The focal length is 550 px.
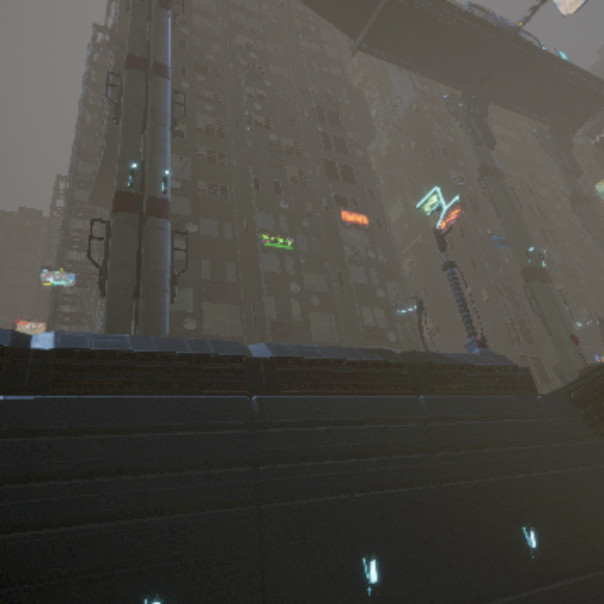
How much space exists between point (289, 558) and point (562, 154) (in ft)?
137

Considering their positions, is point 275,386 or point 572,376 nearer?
point 275,386

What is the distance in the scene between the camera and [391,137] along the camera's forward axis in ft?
175

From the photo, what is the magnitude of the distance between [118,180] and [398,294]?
67.9 ft

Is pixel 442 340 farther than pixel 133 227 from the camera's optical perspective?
Yes

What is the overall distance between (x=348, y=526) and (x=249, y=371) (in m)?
5.03

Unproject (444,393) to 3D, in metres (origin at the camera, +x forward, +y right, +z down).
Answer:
(19.96, 5.24, 3.22)

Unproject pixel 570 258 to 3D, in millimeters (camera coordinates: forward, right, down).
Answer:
(50226, 26218, -4229)

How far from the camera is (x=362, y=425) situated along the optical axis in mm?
17452

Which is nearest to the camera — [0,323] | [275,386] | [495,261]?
[275,386]

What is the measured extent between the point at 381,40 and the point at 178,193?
695 inches

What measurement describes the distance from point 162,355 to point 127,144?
486 inches

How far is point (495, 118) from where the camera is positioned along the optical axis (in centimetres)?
5892

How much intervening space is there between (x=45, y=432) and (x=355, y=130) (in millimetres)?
37488

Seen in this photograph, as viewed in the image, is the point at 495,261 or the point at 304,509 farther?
the point at 495,261

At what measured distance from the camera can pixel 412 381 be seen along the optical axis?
19472 millimetres

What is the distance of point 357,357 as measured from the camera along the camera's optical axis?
1919cm

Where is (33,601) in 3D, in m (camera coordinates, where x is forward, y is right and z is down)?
(12.35, -5.07, 5.64)

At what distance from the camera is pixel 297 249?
1311 inches

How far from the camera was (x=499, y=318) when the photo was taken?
38.6 metres

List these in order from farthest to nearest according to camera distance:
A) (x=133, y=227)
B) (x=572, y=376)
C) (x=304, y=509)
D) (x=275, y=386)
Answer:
(x=572, y=376) → (x=133, y=227) → (x=275, y=386) → (x=304, y=509)

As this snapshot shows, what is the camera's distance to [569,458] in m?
20.4

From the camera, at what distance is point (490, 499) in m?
17.9
